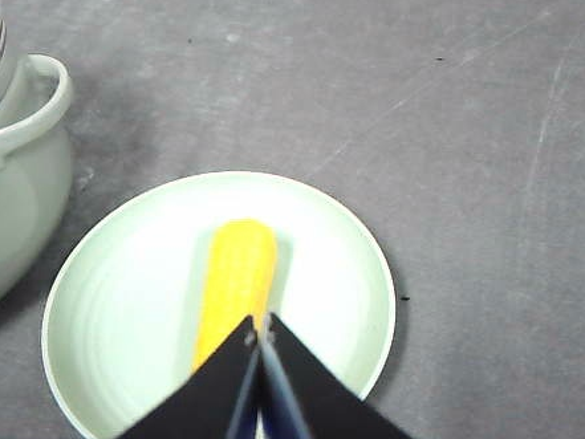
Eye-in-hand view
Prompt: camera to point (72,399) distance pls
Give it in millimetres. Tell me briefly.
Response: It's roughly 313 mm from the lens.

Prompt: I'd like the distance from the camera to the plate at (120,311). Give it in millimetres. Tell me briefly.
Response: Estimated at 364 mm.

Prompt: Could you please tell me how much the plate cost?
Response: I'm sorry, but I can't tell the plate's price from a photo.

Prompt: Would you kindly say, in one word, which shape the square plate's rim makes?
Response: Round

Prompt: So how far is the corn at (235,276) from the plate at (120,311)? Give it in millimetres. Tell me briefly.
Response: It comes to 83 mm.

Prompt: Looking at this photo, what's the depth of point (66,374)? Give it in millimetres. Tell me briefly.
Response: Roughly 324 mm from the viewpoint.

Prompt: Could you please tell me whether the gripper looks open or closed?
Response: It looks closed.

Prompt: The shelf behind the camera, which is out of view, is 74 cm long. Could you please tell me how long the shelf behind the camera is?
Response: The shelf behind the camera is 74 cm long.

